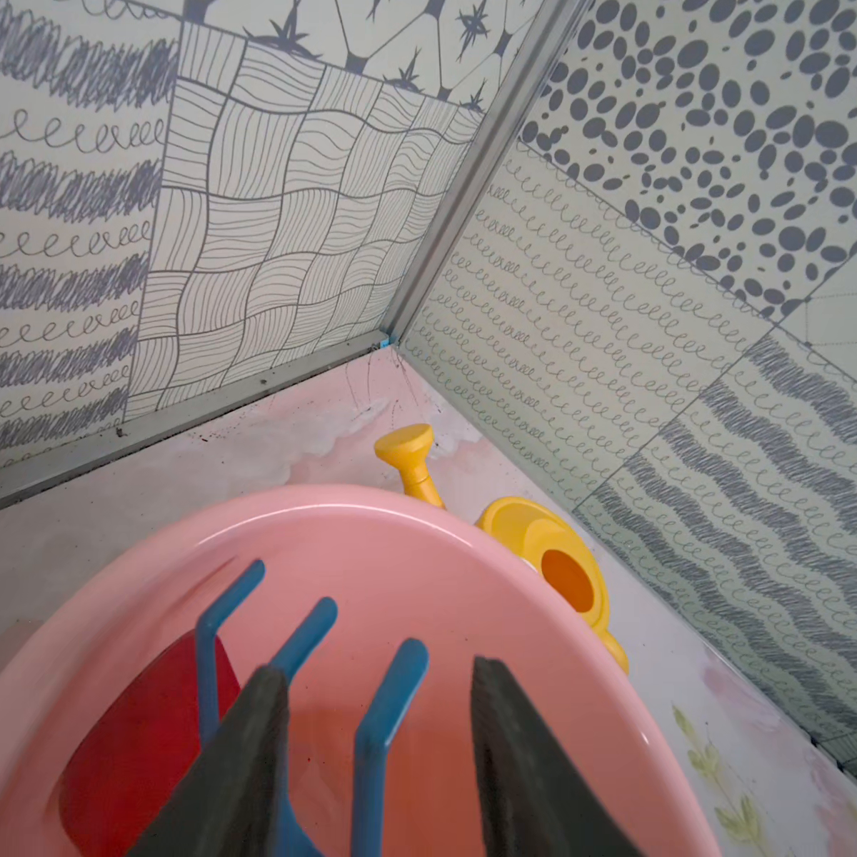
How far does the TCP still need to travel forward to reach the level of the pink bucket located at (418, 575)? 3.5in
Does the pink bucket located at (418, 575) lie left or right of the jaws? Right
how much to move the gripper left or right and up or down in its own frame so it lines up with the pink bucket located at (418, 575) 0.7in right, then 2.3in down
